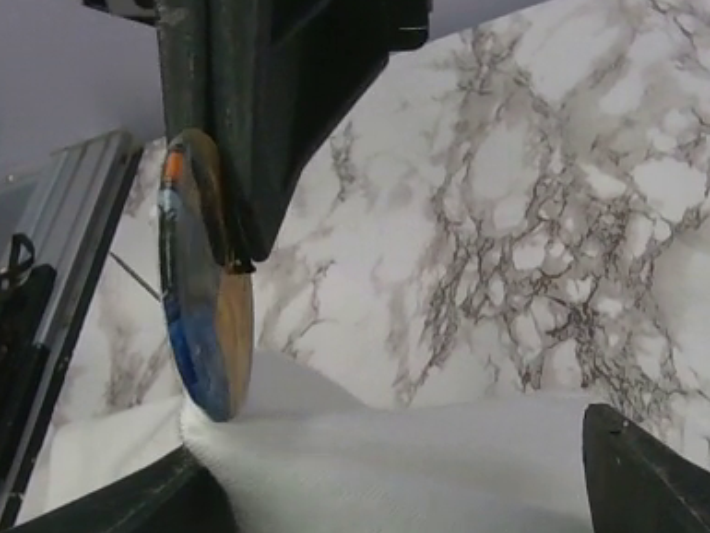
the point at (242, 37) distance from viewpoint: 4.9 inches
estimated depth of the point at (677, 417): 13.2 inches
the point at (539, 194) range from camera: 18.9 inches
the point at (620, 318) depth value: 15.2 inches
